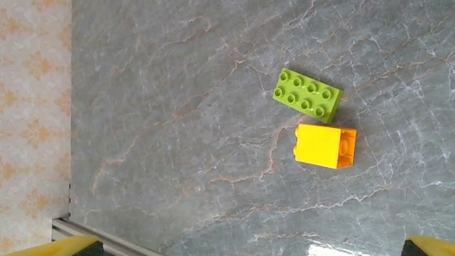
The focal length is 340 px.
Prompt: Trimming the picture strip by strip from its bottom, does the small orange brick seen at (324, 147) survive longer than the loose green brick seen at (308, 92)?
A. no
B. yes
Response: A

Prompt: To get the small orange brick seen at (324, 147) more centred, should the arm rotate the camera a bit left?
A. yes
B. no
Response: B

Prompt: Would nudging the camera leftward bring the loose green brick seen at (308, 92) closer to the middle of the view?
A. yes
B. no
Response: B

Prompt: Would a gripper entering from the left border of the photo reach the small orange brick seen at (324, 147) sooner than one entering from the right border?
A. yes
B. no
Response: B

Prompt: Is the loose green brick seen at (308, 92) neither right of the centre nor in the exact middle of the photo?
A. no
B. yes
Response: A

